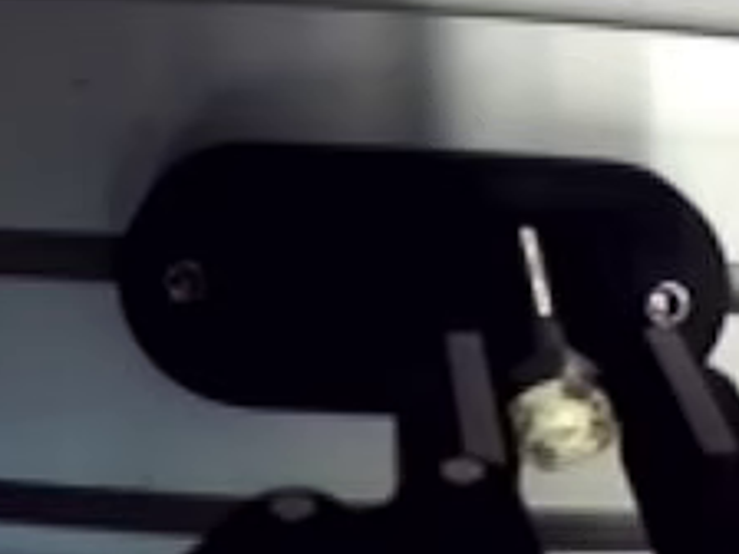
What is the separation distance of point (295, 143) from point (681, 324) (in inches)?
2.88

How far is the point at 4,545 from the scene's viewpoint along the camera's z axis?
0.237 meters

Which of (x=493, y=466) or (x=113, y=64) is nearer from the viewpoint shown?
(x=493, y=466)

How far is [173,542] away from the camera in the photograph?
0.237 meters

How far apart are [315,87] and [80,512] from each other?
0.093m

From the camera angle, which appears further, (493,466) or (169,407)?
(169,407)

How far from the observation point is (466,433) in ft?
0.491

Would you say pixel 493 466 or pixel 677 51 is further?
pixel 677 51

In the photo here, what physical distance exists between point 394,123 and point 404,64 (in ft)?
0.034

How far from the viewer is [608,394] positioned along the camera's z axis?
0.596ft

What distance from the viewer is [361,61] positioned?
0.210 m

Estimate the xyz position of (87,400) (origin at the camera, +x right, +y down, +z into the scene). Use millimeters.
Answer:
(-51, 23, 227)

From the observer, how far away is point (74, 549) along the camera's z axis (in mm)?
238

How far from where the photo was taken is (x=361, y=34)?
20.8cm

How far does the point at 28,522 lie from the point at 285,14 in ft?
0.358

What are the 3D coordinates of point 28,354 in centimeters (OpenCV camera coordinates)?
(-6.2, 1.4, 22.4)

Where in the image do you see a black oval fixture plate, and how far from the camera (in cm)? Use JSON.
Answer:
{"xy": [298, 268], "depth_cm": 20.9}

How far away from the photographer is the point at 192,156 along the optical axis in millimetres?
207
